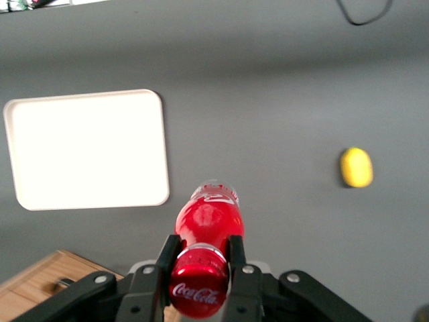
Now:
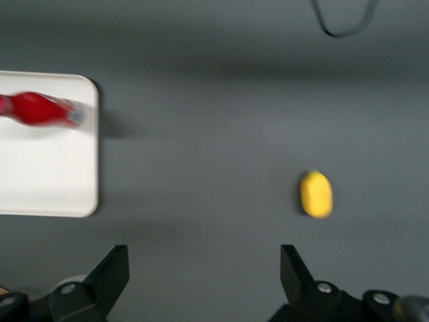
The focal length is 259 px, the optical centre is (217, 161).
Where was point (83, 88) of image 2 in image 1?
[149, 99]
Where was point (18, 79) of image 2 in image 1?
[98, 99]
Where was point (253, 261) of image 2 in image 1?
[304, 232]
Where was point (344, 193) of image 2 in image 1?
[382, 164]
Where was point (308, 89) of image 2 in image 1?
[340, 75]
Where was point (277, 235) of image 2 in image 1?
[324, 207]
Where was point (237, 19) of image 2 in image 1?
[271, 24]
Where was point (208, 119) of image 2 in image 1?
[254, 113]
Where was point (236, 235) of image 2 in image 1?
[288, 210]
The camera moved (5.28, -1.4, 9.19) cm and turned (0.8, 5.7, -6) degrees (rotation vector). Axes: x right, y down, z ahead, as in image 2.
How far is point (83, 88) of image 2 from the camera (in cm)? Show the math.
In image 1: (149, 99)
Lens distortion: small
Without the rotation = (149, 99) rotated by (-0.8, -5.7, 6) degrees = (128, 93)
Parallax in x = 128 - 83 = 45 px
Pixels from centre = 128 - 217 = -89 px
Depth = (focal length * move right - pixels from centre * move ahead) / parallax = (259 * 5.28 - (-89) * 9.19) / 45 = (1367.52 - (-817.91)) / 45 = 2185.43 / 45 = 48.6 cm
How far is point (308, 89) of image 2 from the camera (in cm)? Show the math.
In image 1: (340, 75)
Lens distortion: small
Without the rotation = (340, 75) rotated by (-0.8, -5.7, 6) degrees = (317, 94)
Parallax in x = 317 - 308 = 9 px, too small to triangulate
Depth by eye ~ 50.3 cm
